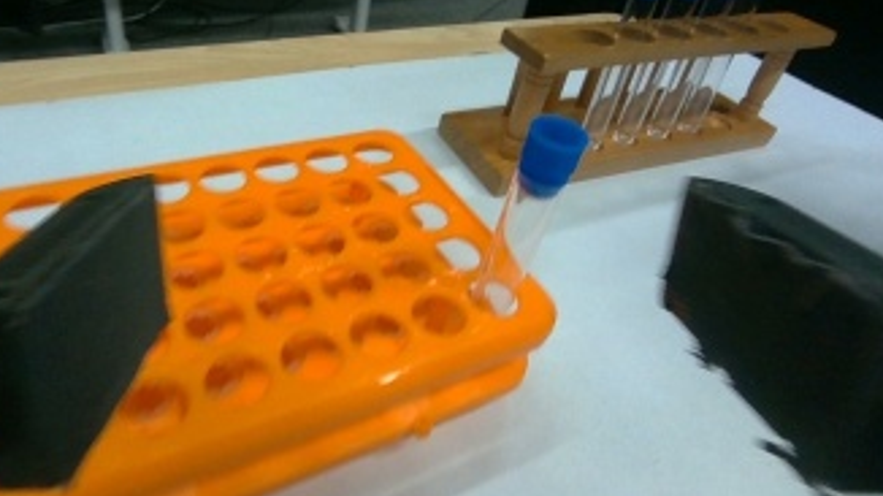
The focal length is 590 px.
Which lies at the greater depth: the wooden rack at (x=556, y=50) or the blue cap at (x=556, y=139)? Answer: The wooden rack is the farther one.
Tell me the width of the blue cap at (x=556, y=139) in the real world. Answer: Somewhere near 15 mm.
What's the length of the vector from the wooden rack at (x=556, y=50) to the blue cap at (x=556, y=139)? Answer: Estimated: 145 mm.
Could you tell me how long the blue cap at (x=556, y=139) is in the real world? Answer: It comes to about 22 mm.
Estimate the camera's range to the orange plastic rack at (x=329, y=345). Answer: Approximately 178 mm.
